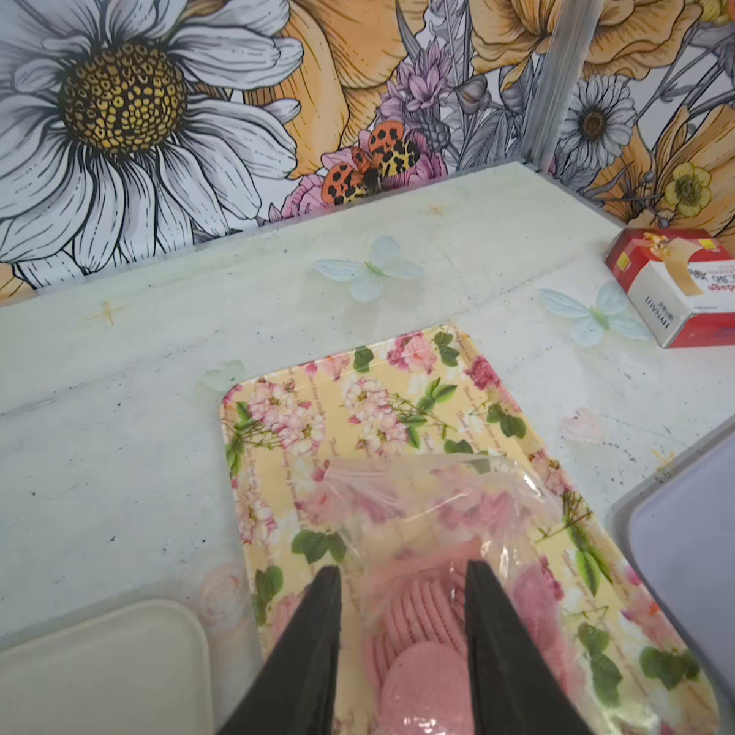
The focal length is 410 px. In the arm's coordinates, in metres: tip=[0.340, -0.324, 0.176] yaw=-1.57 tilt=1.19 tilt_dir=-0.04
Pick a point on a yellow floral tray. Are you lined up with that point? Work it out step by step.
Yellow floral tray: pixel (295, 422)
Going straight down, the gripper lands at: (385, 666)
Gap right in the image ≈ -0.072 m
Gap up in the image ≈ 0.149 m
Image right, in the arm's axes = (cos(yaw), sin(yaw)) = (cos(-1.57), sin(-1.57)) = (0.001, -1.000)
Image up, in the arm's axes = (-sin(yaw), cos(yaw)) = (1.000, 0.001)
Move = gap right × image right + gap up × image up = -0.072 × (0.001, -1.000) + 0.149 × (1.000, 0.001) = (0.149, 0.072) m
New position = tip + move = (0.340, -0.324) + (0.149, 0.072) = (0.489, -0.252) m
Distance to move = √(0.149² + 0.072²) = 0.165 m
Lined up (within 0.02 m)? 0.165 ≥ 0.02, so no
